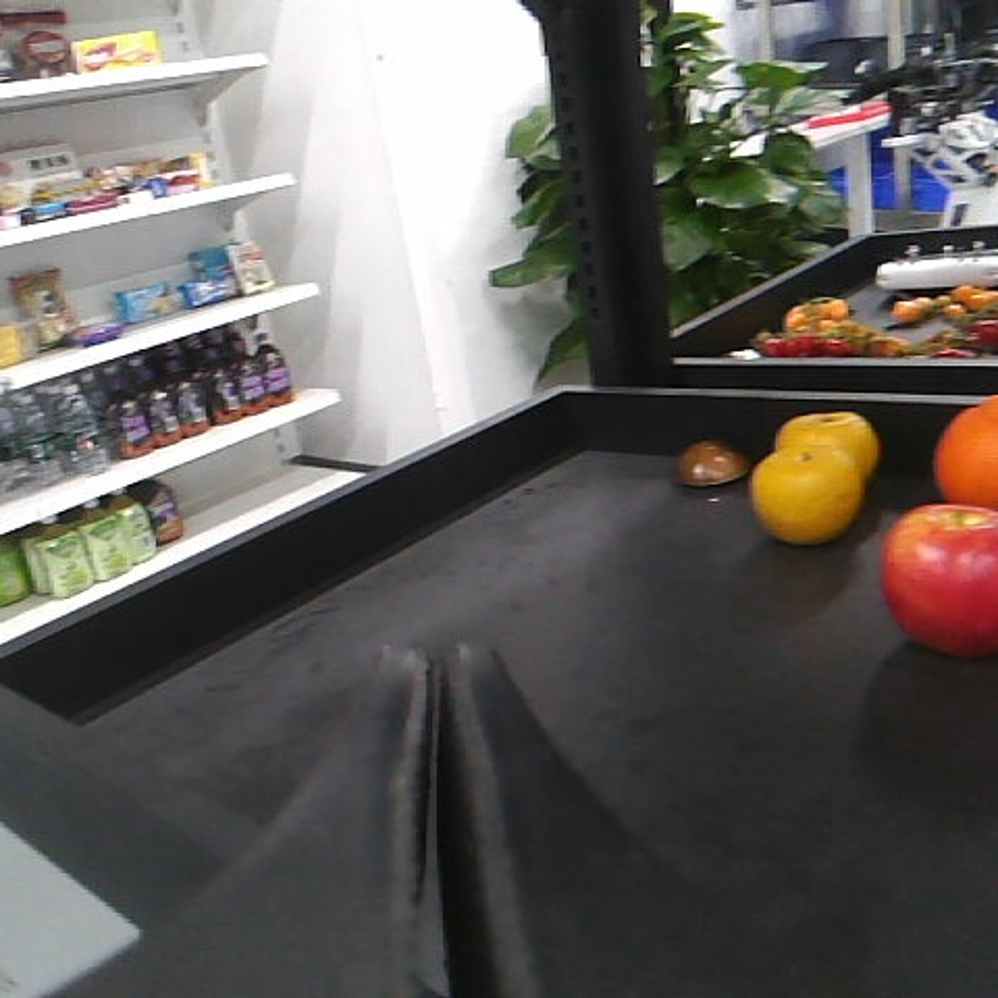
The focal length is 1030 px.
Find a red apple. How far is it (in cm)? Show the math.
Pixel: (965, 570)
Edges: (968, 506), (968, 655)
Size in the image = 655 - 506 = 149 px
Physical size: about 9.2 cm
Depth = focal length * physical size / size in the image = 1030 * 9.2 / 149 = 63.6 cm
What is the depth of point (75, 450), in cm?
256.1
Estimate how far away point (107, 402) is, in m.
2.639
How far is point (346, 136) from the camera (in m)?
2.785
